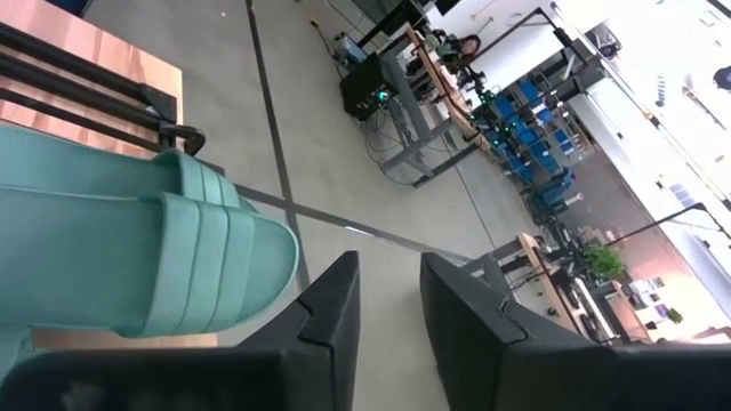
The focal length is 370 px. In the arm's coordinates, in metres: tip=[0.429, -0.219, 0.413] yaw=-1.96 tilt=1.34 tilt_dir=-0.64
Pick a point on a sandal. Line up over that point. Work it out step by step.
Sandal: at (136, 257)
Going straight down, the gripper lands: below the image
Error right in the image ≈ -0.033 m
Error up in the image ≈ 0.102 m
Image right, in the arm's axes = (cos(yaw), sin(yaw)) = (cos(-1.96), sin(-1.96)) = (-0.379, -0.925)
Image up, in the arm's axes = (-sin(yaw), cos(yaw)) = (0.925, -0.379)
Move = error right * image right + error up * image up = -0.033 * (-0.379, -0.925) + 0.102 * (0.925, -0.379) = (0.107, -0.008) m
Goal = tip + move = (0.429, -0.219) + (0.107, -0.008) = (0.536, -0.227) m
Distance to move = sqrt(0.107^2 + (-0.008)^2) = 0.107 m
Lined up before the move (within 0.02 m)? 0.107 >= 0.02, so no
